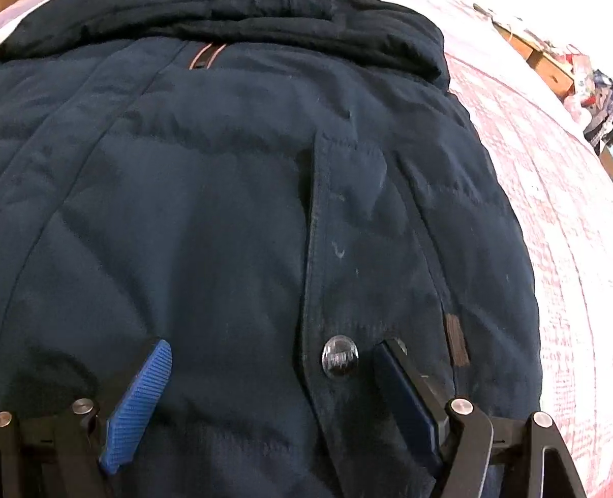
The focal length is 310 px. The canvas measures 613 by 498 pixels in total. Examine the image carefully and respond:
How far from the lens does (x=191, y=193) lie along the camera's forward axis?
0.14 meters

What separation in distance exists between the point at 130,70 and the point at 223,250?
7.51 inches

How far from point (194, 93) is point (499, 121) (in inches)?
14.93

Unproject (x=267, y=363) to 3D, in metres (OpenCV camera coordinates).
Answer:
(-0.014, 0.042, 0.109)

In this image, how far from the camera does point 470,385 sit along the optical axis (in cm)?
12.0

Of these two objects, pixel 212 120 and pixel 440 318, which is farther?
pixel 212 120

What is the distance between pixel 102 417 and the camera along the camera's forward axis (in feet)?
0.19

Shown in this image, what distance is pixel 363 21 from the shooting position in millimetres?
280

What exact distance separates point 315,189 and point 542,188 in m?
0.30

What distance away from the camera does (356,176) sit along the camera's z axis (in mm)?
167

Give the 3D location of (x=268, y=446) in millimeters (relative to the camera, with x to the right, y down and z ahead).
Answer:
(-12, 70, 94)

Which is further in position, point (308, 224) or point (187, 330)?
point (308, 224)

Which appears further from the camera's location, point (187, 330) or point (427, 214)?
point (427, 214)

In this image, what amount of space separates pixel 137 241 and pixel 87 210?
35 millimetres

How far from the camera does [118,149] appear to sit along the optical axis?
14.3 centimetres

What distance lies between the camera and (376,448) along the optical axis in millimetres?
100

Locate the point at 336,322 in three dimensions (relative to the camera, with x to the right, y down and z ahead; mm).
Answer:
(12, 30, 124)

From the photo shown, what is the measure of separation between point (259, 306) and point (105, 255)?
0.07 m

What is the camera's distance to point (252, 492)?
8.4cm

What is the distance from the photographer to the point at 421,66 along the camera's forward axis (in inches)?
10.01

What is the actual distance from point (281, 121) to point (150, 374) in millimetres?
154

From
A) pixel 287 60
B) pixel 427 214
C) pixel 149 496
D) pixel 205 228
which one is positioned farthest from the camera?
pixel 287 60

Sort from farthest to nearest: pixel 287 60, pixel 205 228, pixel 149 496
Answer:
1. pixel 287 60
2. pixel 205 228
3. pixel 149 496
